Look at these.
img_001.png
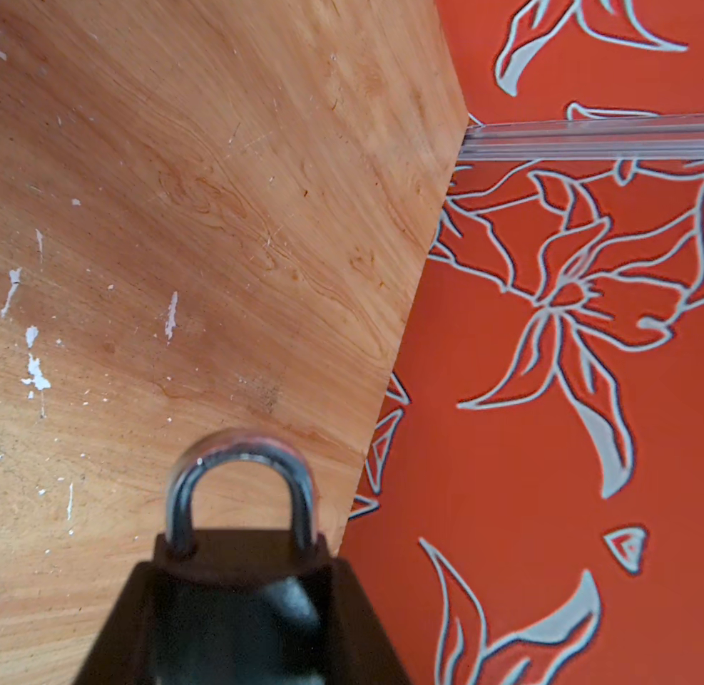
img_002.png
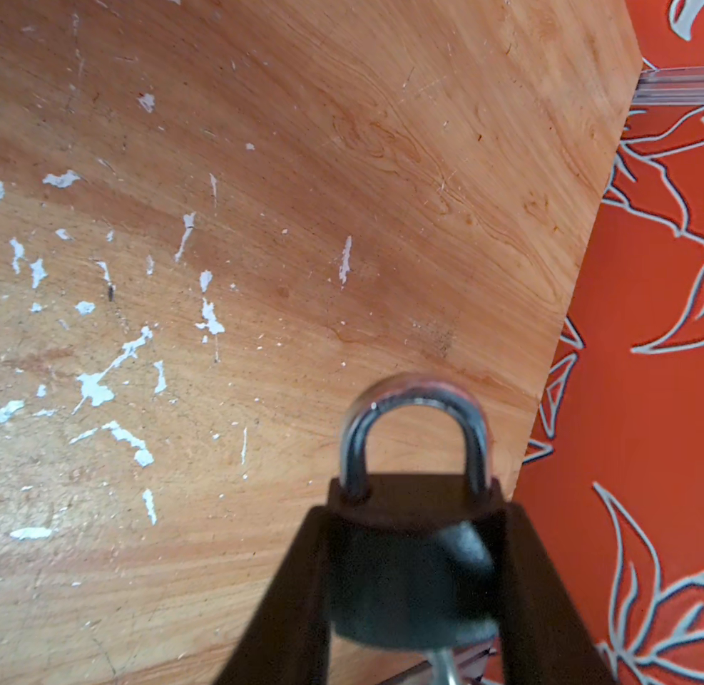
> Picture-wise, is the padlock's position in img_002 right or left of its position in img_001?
right
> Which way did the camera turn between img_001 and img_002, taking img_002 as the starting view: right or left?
right
